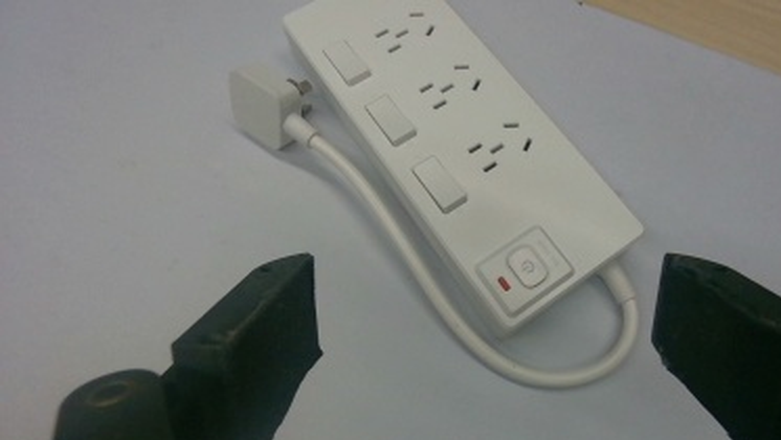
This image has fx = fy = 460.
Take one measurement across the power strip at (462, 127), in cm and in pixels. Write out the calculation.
Actual span ≈ 8.7 cm
Endpoints: (388, 183), (519, 86)
Span in the image = √((519 − 388)² + (183 − 86)²) = 163 px
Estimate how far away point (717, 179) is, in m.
0.25
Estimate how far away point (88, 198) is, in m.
0.24
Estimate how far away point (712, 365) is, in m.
0.08
